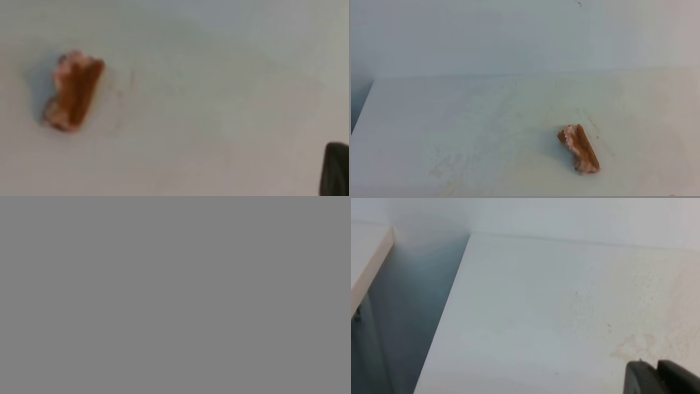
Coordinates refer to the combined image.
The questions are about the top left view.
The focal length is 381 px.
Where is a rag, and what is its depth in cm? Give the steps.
Position in the image: (72, 91)
Edge pixels: (54, 84), (92, 99)
Size in pixels = sqrt((92 - 54)^2 + (99 - 84)^2) = 41 px
Physical size ≈ 4.8 cm
Depth = focal length * physical size / size in pixels = 381 * 4.8 / 41 = 44.6 cm
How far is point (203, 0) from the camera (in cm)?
62.3
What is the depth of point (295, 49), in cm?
62.5
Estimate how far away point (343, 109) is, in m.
0.62
